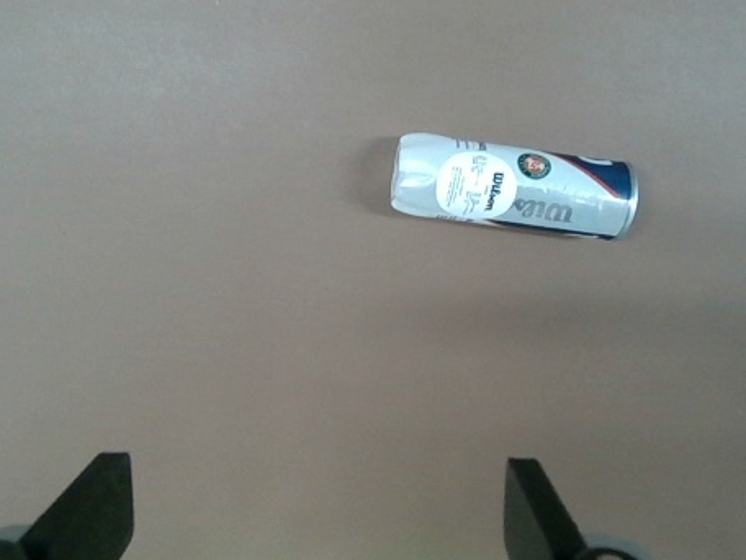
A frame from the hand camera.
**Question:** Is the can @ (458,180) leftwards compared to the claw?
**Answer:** no

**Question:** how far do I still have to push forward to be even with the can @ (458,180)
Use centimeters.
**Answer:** around 39.6 cm

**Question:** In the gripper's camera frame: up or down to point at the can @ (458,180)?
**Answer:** up

